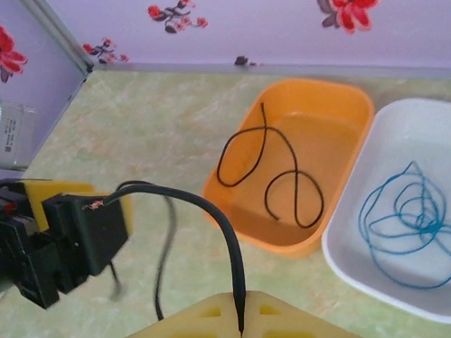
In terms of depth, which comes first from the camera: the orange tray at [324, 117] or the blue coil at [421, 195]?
The blue coil.

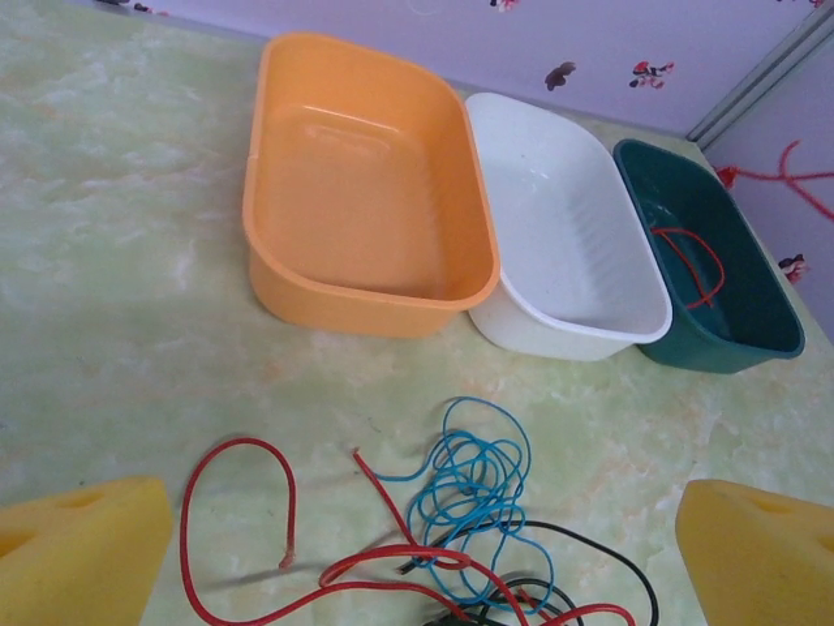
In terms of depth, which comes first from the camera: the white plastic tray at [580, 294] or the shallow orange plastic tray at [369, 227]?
The shallow orange plastic tray.

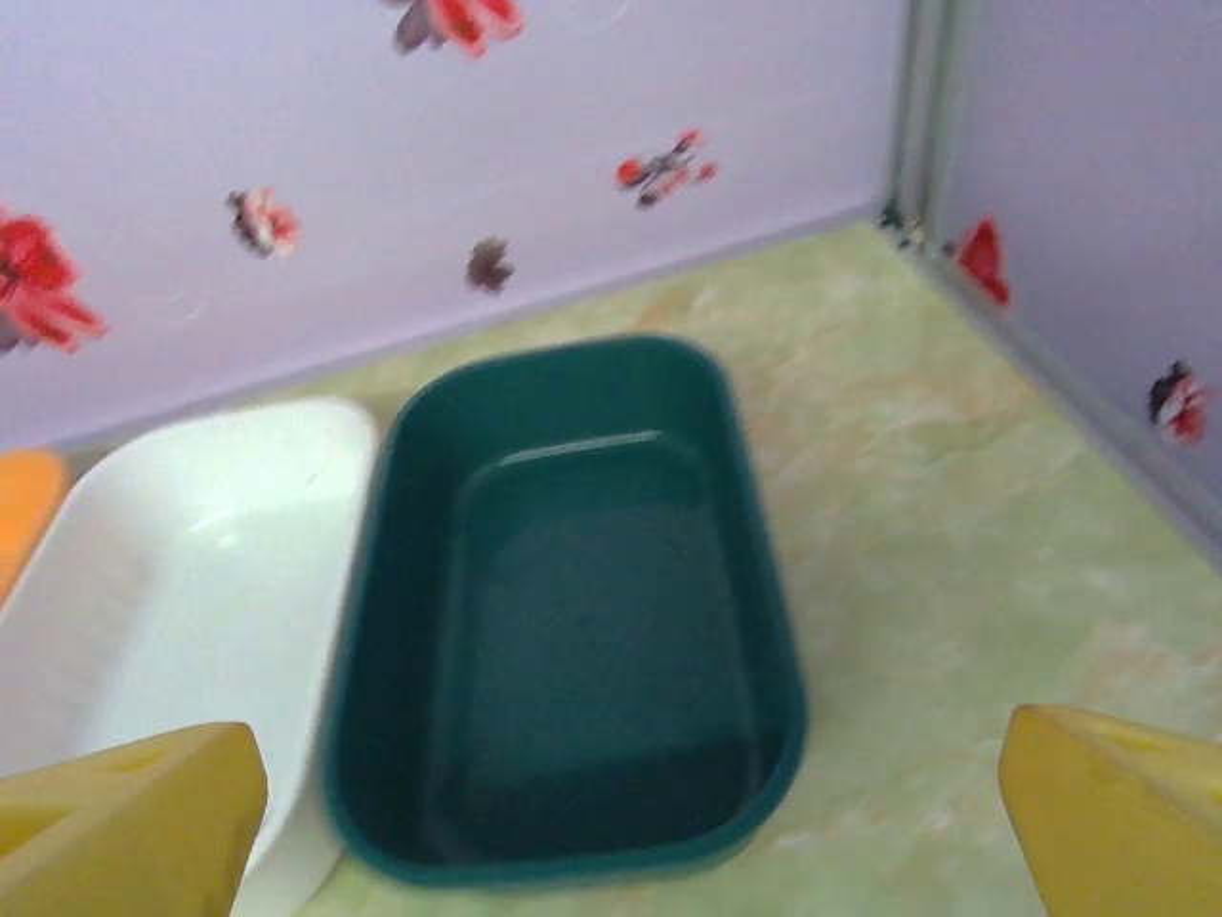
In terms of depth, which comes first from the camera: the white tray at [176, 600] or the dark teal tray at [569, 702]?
The dark teal tray.

